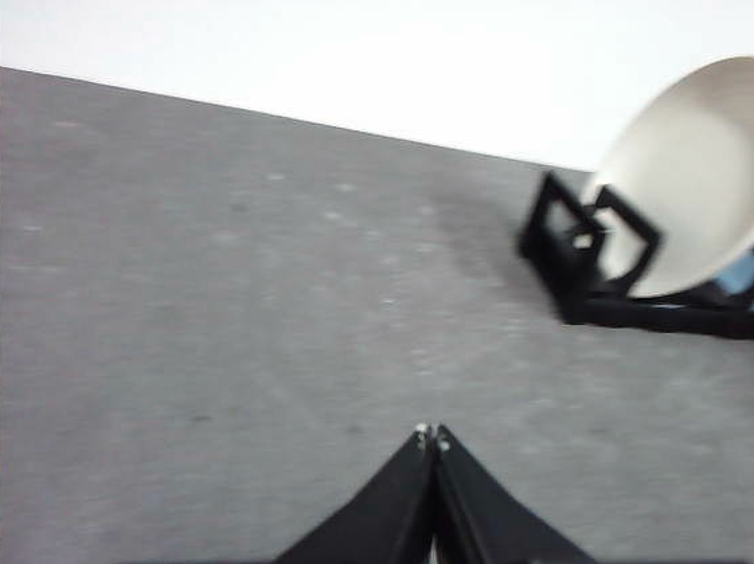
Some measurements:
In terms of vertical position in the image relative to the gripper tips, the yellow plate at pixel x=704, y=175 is further up.
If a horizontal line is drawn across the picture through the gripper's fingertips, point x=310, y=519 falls below it.
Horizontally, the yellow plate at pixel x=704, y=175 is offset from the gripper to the right.
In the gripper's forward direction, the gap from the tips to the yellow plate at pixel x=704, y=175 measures 39 cm.
